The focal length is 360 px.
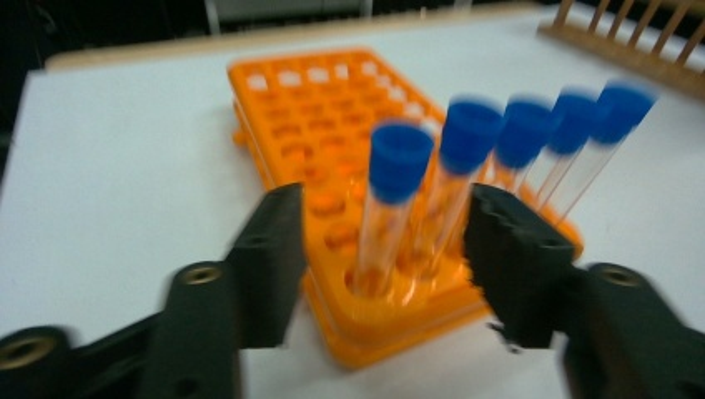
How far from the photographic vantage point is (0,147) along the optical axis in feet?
3.660

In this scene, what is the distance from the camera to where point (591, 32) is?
498mm

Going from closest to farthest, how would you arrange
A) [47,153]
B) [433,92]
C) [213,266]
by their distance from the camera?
[213,266]
[47,153]
[433,92]

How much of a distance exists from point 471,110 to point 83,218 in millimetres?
234

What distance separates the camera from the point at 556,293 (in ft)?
0.240

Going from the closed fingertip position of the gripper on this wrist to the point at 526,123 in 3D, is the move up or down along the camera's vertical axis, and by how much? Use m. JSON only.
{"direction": "up", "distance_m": 0.030}

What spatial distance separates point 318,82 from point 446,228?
18.0cm

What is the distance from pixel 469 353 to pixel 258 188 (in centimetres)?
16.5

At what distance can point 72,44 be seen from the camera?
154.6cm

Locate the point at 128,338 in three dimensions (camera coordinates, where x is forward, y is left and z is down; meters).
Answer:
(0.063, 0.039, 0.024)

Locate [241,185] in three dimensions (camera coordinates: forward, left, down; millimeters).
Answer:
(251, 77, -10)

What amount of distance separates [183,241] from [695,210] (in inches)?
13.90

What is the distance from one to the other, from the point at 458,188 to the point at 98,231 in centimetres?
21.5

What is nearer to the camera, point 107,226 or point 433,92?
point 107,226

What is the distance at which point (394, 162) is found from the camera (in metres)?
0.092

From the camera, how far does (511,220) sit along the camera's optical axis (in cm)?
8.1

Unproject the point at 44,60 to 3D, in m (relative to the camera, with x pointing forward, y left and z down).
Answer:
(1.142, 0.983, -0.445)

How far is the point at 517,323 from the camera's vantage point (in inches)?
3.02

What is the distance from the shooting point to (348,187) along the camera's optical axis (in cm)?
18.3

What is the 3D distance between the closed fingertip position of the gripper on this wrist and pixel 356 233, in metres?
0.050

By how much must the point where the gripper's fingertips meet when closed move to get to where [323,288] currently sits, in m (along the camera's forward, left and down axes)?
(0.030, 0.021, 0.028)

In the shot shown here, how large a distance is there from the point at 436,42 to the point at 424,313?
42.7 cm

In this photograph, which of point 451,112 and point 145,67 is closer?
point 451,112

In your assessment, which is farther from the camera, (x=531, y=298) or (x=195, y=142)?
(x=195, y=142)

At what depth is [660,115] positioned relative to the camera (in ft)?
1.190

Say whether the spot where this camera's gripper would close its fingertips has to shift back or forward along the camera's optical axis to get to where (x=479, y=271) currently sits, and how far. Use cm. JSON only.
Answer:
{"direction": "back", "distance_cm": 2.1}

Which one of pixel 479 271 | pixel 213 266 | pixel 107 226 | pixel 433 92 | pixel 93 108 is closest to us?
pixel 213 266
